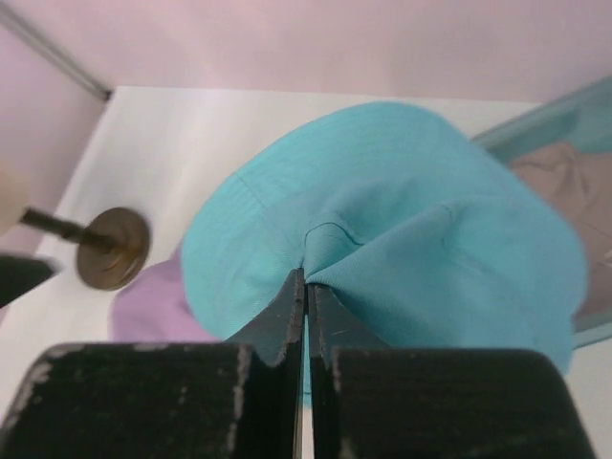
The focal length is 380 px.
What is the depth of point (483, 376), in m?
0.034
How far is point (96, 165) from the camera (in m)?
0.789
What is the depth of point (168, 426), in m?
0.032
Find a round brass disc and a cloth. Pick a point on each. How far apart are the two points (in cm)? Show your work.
Round brass disc: pixel (107, 270), depth ~ 65.7 cm
Cloth: pixel (570, 179), depth ~ 46.5 cm
Offset across the image ~ 68.9 cm
Depth offset = 65.7 - 46.5 = 19.2 cm
Distance = sqrt(offset across the image**2 + depth offset**2) = sqrt(68.9**2 + 19.2**2) = 71.5 cm
